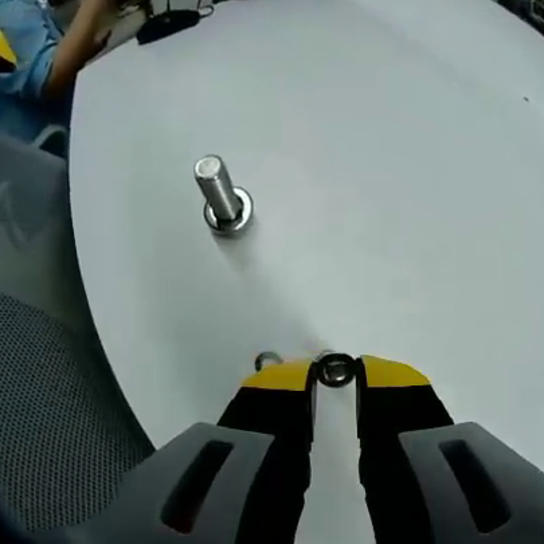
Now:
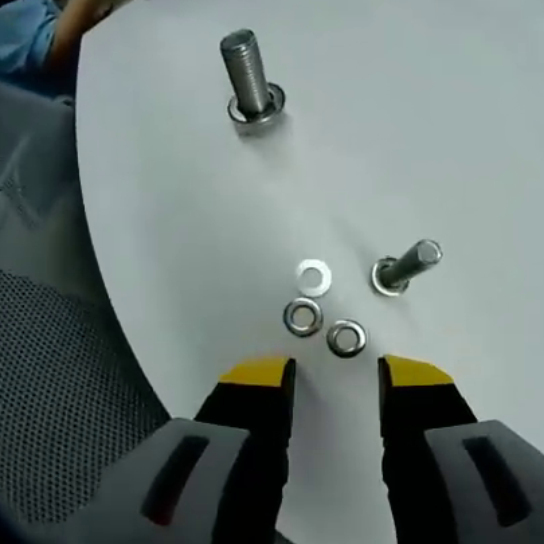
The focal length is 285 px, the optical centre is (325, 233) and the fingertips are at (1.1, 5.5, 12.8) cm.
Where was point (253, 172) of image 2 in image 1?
[226, 268]
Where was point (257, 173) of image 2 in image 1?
[229, 270]
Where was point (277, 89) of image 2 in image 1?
[246, 194]
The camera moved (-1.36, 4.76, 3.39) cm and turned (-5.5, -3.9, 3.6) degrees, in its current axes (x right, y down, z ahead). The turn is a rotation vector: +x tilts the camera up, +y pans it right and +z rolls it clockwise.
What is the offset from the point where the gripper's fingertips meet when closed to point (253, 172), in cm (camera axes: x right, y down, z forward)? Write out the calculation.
Same point in image 1: (226, 268)
Lens distortion: too large to triangulate
Depth ≈ 16.2 cm
Right of the camera ≈ -4.3 cm
Down from the camera ≈ -3.6 cm
From the fingertips = (right, down, depth) - fingertips = (-4.3, -3.6, 16.2) - (1.1, 5.5, 12.8) = (-5.4, -9.1, 3.4) cm
Between the fingers? no
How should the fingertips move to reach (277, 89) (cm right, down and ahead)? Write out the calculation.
Same point in image 1: (246, 194)
Lens distortion: too large to triangulate
Depth ≈ 16.1 cm
Right of the camera ≈ -3.0 cm
Down from the camera ≈ -9.1 cm
From the fingertips = (right, down, depth) - fingertips = (-3.0, -9.1, 16.1) - (1.1, 5.5, 12.8) = (-4.1, -14.6, 3.3) cm
Between the fingers? no
